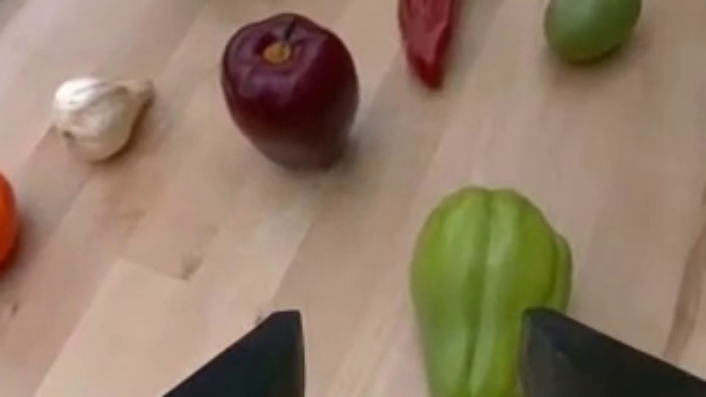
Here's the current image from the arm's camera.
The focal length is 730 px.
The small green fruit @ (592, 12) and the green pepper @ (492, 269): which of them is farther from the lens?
the small green fruit
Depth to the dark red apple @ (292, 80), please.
35.8 centimetres
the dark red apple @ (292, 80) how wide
6.8 centimetres
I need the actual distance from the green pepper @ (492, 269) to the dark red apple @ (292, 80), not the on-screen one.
13.4 centimetres
